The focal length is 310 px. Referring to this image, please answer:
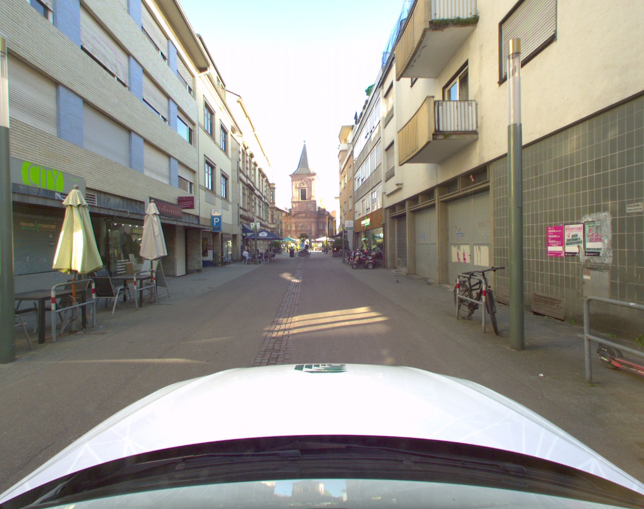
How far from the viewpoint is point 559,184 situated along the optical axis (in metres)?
6.07

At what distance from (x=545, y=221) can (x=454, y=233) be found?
196 inches

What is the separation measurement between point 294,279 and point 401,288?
6249 millimetres

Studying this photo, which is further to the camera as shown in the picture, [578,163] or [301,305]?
[301,305]

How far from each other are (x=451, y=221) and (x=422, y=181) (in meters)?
2.31

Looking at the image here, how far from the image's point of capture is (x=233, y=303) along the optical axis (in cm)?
852

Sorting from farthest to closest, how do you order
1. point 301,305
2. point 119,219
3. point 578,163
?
point 119,219 → point 301,305 → point 578,163

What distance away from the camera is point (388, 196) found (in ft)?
60.2

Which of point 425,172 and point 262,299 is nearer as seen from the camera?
point 262,299

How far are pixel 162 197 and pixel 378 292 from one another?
10.3 metres

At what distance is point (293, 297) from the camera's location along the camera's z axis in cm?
975

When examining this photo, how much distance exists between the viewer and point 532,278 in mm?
6883

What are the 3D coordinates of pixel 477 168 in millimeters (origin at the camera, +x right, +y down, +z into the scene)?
(4493, -2459, 9030)

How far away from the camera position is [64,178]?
7.11m

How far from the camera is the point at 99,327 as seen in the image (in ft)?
19.9

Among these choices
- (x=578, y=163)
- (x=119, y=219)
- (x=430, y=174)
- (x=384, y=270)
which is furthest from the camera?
(x=384, y=270)

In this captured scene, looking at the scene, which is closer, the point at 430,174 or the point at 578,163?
the point at 578,163

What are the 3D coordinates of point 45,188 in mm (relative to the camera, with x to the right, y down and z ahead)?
(-5991, -1402, 6577)

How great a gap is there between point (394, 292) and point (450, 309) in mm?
2879

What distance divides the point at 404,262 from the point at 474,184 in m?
8.75

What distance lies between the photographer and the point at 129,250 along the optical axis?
15.2 metres

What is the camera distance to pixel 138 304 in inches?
300

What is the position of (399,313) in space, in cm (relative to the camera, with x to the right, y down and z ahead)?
(168, 126, 683)
